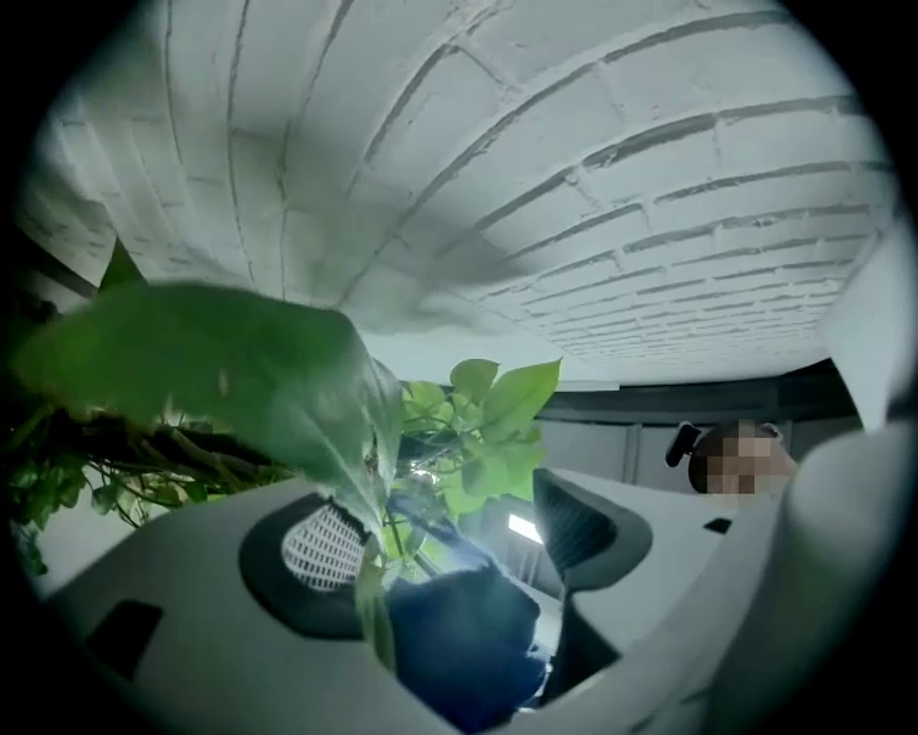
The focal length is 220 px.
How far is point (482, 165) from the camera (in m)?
0.145
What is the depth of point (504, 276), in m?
0.315
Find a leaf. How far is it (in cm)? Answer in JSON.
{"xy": [521, 391], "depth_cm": 41.5}
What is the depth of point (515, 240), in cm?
23.5
